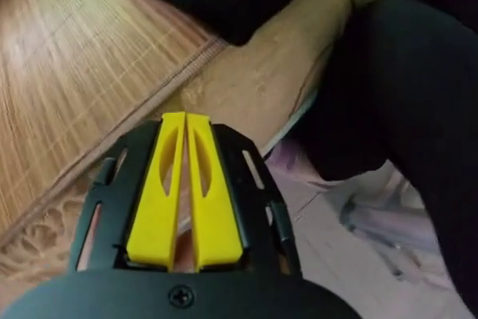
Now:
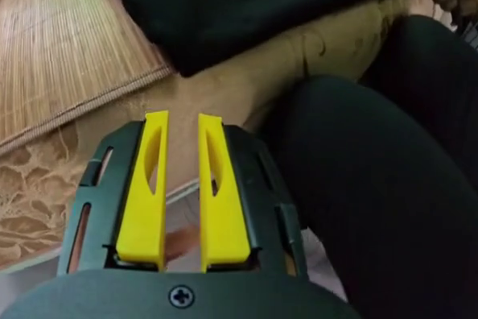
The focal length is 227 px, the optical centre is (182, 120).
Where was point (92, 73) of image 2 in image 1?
[131, 73]
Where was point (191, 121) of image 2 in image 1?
[257, 93]
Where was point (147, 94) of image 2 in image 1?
[204, 78]
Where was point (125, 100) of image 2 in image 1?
[181, 92]
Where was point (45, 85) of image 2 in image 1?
[83, 102]
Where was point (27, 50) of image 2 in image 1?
[48, 70]
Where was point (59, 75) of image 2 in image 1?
[95, 86]
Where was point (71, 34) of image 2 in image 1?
[89, 37]
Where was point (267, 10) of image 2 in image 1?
out of view
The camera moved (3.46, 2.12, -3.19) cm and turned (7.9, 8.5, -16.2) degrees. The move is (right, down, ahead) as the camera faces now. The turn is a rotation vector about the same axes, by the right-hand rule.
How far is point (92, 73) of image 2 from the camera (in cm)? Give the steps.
In image 1: (131, 73)
Lens distortion: too large to triangulate
Depth ≈ 26.7 cm
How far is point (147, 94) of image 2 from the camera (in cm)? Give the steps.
In image 1: (204, 78)
Lens distortion: small
Without the rotation = (204, 78) rotated by (-7.9, -8.5, 16.2) degrees = (177, 112)
Parallax in x = 177 − 147 = 30 px
Pixels from centre = 177 − 182 = -5 px
Depth = (focal length × move right − pixels from centre × move ahead) / parallax = (227 × 3.46 − (-5) × (-3.19)) / 30 = (785.42 − 15.95) / 30 = 769.47 / 30 = 25.6 cm
